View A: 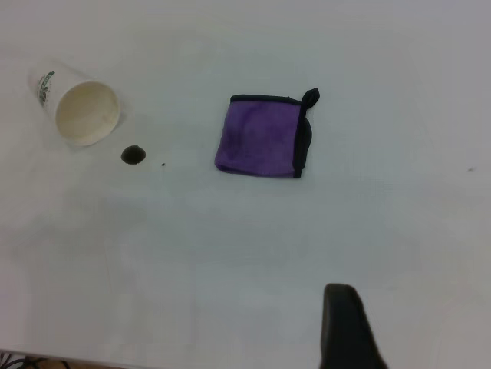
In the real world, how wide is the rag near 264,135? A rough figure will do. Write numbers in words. One hundred fifteen millimetres.
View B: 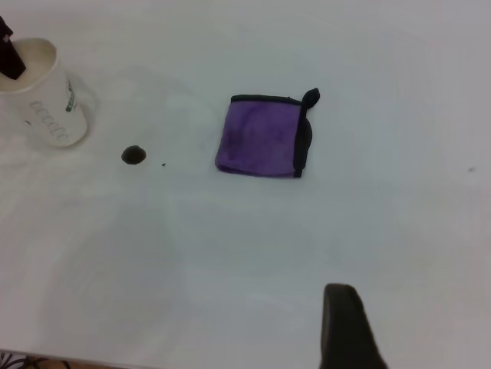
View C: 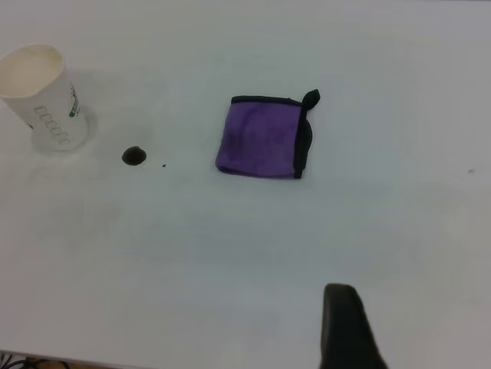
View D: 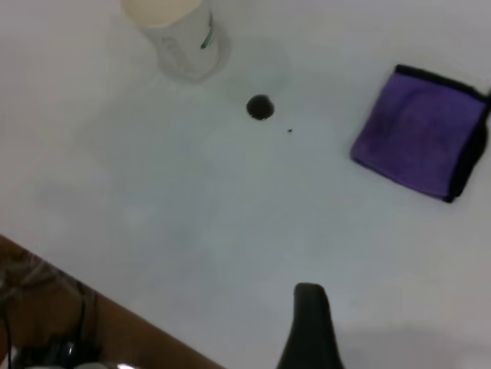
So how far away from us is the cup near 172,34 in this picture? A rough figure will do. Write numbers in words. Four hundred forty-seven millimetres.
